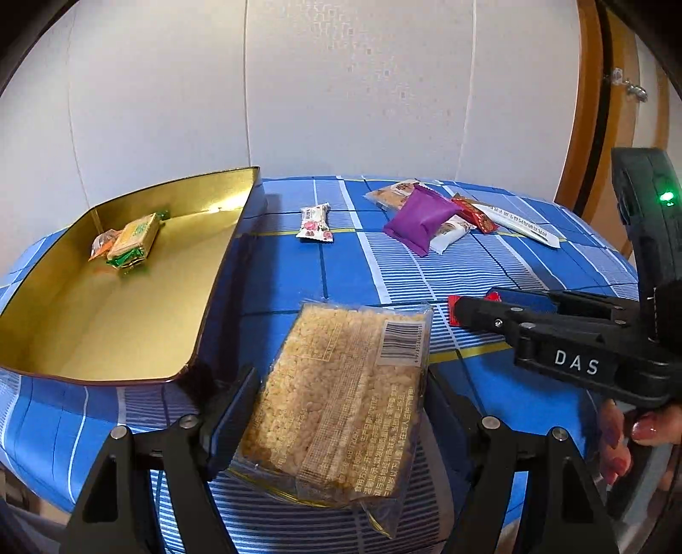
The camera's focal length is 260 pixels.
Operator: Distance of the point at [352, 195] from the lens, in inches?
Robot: I'd say 12.9 in.
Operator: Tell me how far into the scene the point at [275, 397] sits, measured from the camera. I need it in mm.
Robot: Estimated at 104 mm.
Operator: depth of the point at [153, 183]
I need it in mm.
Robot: About 360 mm from the camera.
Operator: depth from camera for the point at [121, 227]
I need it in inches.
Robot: 10.6 in, roughly.
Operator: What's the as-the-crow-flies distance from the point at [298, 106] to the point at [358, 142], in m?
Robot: I'd say 0.121 m.
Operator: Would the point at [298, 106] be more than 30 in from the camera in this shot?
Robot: No.
